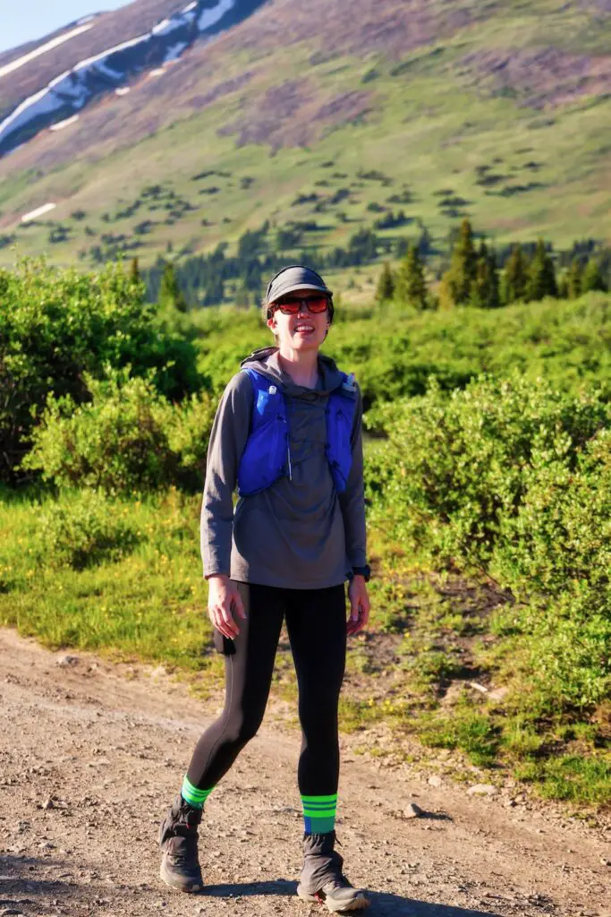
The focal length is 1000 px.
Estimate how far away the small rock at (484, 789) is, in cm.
648.4
